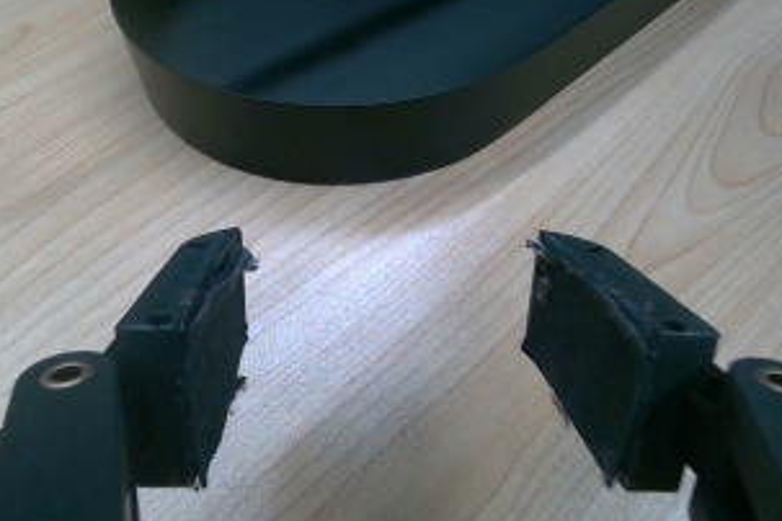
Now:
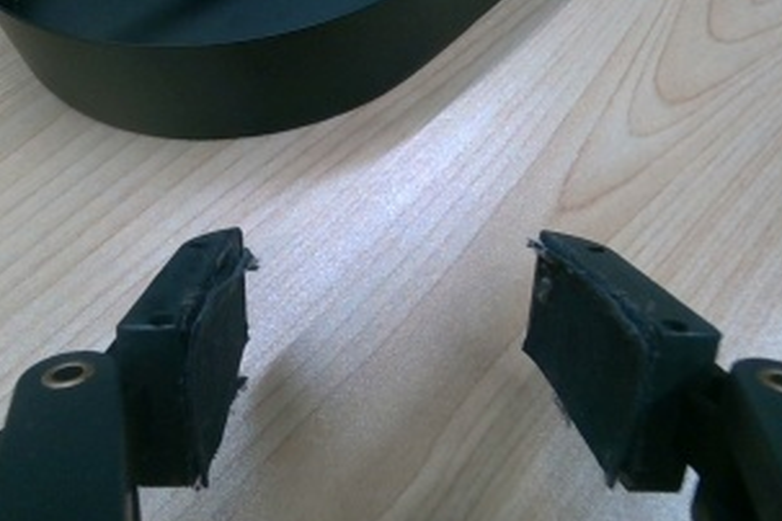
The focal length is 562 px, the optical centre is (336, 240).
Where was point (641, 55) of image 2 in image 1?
[699, 141]
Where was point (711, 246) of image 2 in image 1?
[762, 315]
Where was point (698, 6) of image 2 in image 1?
[751, 101]
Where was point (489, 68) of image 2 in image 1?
[561, 141]
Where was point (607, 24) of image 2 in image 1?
[668, 111]
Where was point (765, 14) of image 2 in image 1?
out of view
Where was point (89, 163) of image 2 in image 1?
[205, 196]
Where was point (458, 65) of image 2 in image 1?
[533, 137]
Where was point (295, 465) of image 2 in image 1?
[388, 475]
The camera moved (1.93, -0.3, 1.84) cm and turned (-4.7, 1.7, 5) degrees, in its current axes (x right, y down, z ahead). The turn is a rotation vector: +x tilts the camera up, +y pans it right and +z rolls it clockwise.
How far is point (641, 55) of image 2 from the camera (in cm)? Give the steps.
Match in image 1: (699, 141)
Lens distortion: small
Corrected for the turn = (699, 141) rotated by (4.7, -1.7, -5) degrees = (671, 64)
Shift in x = 671 − 641 = 30 px
Pixels from centre = 671 − 336 = 335 px
Depth = (focal length × move right − pixels from centre × move ahead) ÷ shift = (562 × 1.93 − 335 × 1.84) ÷ 30 = (1084.66 − 616.4) ÷ 30 = 468.26 ÷ 30 = 15.6 cm
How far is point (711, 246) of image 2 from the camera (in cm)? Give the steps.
Match in image 1: (762, 315)
Lens distortion: small
Corrected for the turn = (762, 315) rotated by (4.7, -1.7, -5) degrees = (737, 232)
Shift in x = 737 − 711 = 26 px
Pixels from centre = 737 − 336 = 401 px
Depth = (focal length × move right − pixels from centre × move ahead) ÷ shift = (562 × 1.93 − 401 × 1.84) ÷ 26 = (1084.66 − 737.84) ÷ 26 = 346.82 ÷ 26 = 13.3 cm
